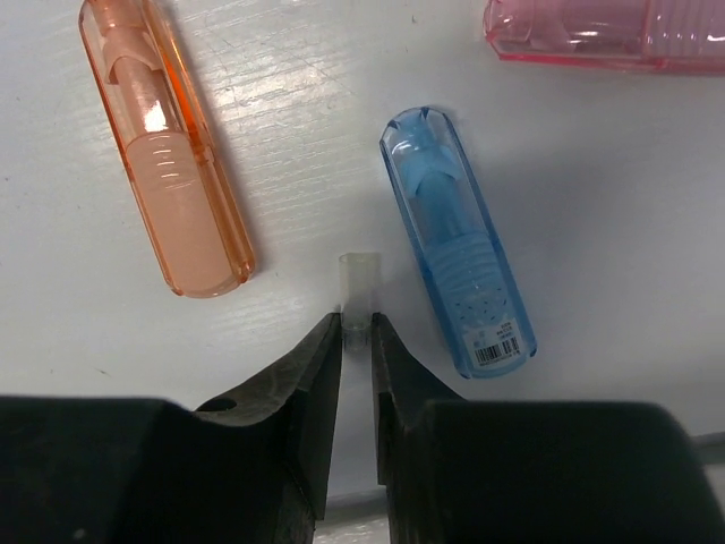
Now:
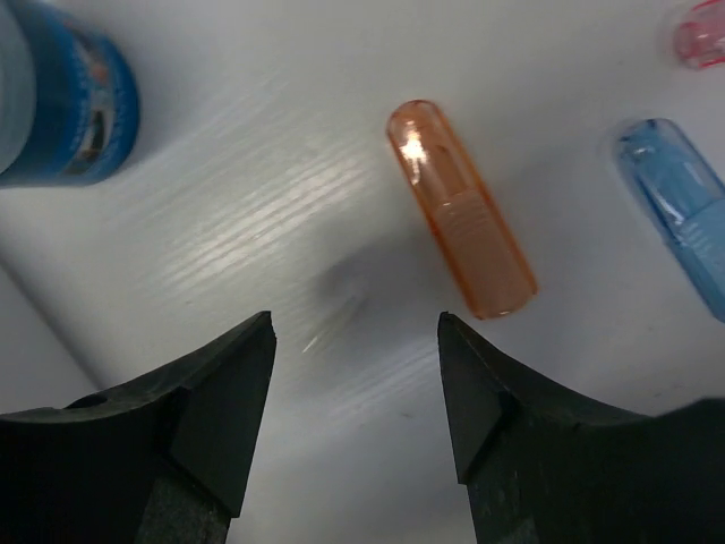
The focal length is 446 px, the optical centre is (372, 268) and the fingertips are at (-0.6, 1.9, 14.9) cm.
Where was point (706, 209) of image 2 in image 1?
[458, 239]
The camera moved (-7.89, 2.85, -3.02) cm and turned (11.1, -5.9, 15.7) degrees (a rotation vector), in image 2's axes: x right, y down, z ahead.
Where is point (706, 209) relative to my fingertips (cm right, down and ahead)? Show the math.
Same point in image 1: (458, 239)
Lens distortion: small
Without the rotation = (458, 239) rotated by (-11.1, 5.9, -15.7) degrees = (507, 296)
Shift in x = 507 − 706 = -199 px
Pixels from centre = 507 − 372 = 135 px
Depth = (focal length × move right − pixels from centre × move ahead) ÷ shift = (446 × (-7.89) − 135 × (-3.02)) ÷ (-199) = (-3518.94 − (-407.7)) ÷ (-199) = -3111.24 ÷ (-199) = 15.6 cm
Right of the camera ≈ 11.9 cm
Down from the camera ≈ -2.1 cm
From the fingertips = (right, down, depth) − fingertips = (11.9, -2.1, 15.6) − (-0.6, 1.9, 14.9) = (12.5, -4.0, 0.7) cm
Between the fingers? no
